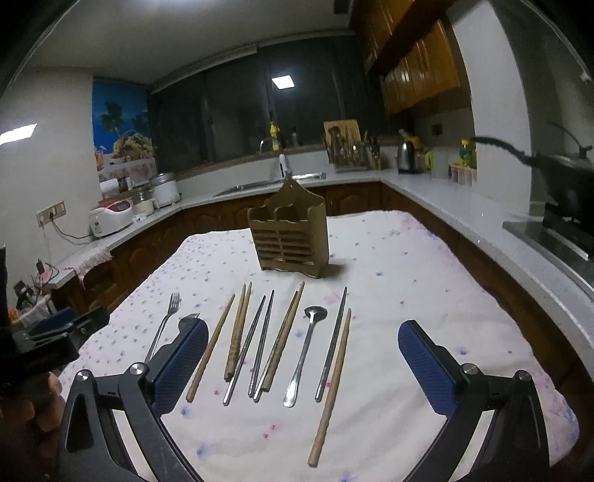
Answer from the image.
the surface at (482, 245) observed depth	35.6 cm
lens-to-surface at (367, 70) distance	134.4 cm
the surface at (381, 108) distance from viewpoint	158.8 cm
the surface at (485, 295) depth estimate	27.6 cm
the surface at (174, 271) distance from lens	53.9 cm
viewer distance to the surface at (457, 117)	96.0 cm
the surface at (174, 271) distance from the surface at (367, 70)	193.6 cm
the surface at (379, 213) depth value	67.7 cm
